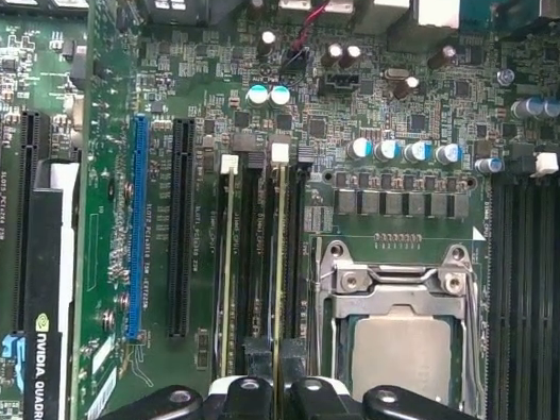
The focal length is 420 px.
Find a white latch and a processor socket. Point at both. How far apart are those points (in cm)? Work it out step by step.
White latch: at (281, 154), depth ≈ 16.7 cm
Processor socket: at (397, 342), depth ≈ 17.9 cm
Offset across the image ≈ 9.4 cm
Depth offset = 17.9 − 16.7 = 1.2 cm
Distance = √(offset across the image² + depth offset²) = √(9.4² + 1.2²) = 9.5 cm
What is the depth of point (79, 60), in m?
0.119
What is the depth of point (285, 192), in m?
0.170
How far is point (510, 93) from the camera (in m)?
0.194
